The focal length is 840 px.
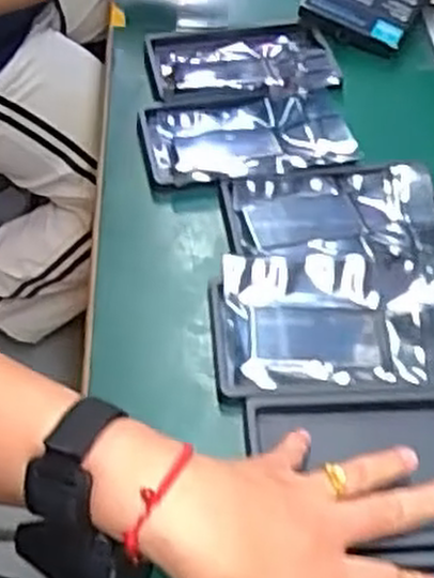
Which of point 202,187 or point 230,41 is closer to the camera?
point 202,187

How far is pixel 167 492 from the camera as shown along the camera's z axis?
0.399 metres

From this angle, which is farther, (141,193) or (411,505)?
(141,193)

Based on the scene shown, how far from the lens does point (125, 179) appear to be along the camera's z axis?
0.647 meters

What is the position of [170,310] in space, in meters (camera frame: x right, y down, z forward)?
(-0.032, 0.014, 0.575)

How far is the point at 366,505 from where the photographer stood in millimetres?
457

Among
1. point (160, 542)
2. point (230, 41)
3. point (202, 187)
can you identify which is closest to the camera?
point (160, 542)

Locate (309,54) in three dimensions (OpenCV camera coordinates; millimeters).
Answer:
(81, -205, 727)

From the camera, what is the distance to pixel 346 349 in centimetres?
55.6

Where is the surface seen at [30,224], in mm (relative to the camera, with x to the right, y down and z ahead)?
(-272, -94, 1216)

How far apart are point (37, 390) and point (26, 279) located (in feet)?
2.572

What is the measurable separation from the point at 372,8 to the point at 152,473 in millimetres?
510

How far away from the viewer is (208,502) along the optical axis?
406 millimetres

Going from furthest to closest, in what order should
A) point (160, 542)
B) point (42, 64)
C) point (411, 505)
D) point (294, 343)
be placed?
point (42, 64) → point (294, 343) → point (411, 505) → point (160, 542)

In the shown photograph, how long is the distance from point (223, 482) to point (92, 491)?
0.063 m

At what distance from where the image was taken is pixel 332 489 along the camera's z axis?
1.501 feet

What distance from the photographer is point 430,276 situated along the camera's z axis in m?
0.585

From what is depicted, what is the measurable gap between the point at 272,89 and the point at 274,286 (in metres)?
0.203

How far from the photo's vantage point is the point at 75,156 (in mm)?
1084

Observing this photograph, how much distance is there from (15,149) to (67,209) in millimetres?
131

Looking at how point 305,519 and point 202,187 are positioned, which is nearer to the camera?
point 305,519

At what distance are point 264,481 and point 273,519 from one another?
2.5 cm

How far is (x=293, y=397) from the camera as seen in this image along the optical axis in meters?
0.529
